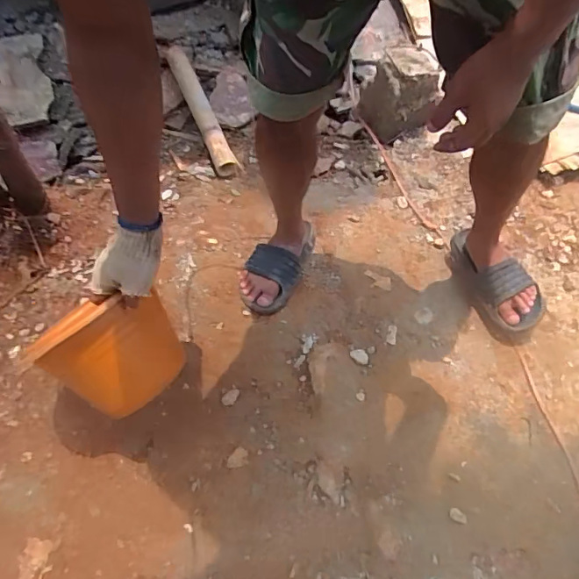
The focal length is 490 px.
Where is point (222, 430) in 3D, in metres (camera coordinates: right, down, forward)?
(-0.120, 0.252, 0.879)

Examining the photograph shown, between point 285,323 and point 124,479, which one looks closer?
point 124,479

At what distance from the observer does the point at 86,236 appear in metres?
1.20

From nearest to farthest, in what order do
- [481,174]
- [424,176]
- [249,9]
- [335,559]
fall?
[249,9] < [335,559] < [481,174] < [424,176]

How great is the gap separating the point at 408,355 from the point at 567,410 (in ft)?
1.02

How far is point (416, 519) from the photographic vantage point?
81.9cm

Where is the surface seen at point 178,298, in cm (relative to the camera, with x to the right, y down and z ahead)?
(-23.4, 1.9, 103.8)

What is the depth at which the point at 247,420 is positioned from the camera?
0.89 m

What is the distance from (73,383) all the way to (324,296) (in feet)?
1.75

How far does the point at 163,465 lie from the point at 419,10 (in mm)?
1566

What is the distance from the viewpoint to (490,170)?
878 mm

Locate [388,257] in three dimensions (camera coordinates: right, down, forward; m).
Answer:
(0.232, -0.075, 1.157)

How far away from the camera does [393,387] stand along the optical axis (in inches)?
36.41

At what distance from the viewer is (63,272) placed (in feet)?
3.63

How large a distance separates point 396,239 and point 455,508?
0.61m

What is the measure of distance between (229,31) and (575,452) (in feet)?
5.07

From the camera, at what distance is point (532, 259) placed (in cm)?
115.9

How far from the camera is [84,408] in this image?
909 millimetres

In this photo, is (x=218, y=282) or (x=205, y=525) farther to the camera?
(x=218, y=282)

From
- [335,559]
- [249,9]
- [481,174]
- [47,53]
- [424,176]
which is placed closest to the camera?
[249,9]

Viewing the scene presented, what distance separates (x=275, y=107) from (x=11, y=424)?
0.71m

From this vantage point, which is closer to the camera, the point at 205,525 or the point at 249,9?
the point at 249,9

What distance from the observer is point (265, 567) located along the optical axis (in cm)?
78.6
